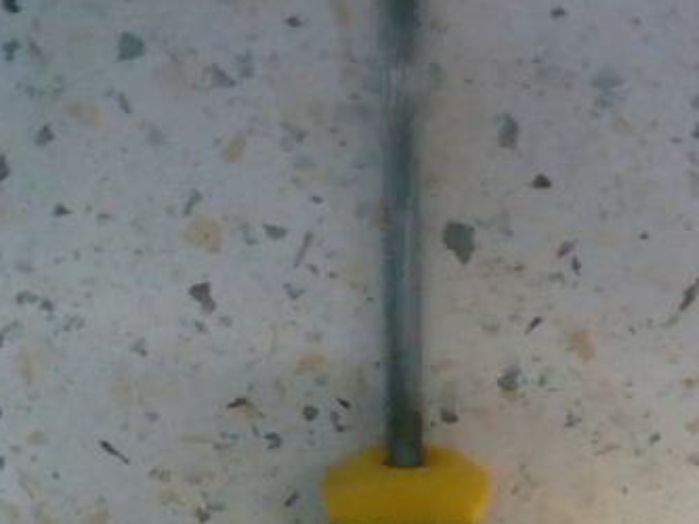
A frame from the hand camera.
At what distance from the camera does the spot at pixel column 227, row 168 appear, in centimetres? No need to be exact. 9 centimetres
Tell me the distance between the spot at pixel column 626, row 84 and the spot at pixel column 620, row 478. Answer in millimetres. 41 millimetres
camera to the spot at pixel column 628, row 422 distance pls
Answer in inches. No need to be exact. 3 inches
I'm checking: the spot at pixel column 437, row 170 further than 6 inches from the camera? no
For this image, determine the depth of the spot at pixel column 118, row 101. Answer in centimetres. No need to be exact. 9 centimetres
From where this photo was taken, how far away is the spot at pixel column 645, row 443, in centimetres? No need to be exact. 8 centimetres
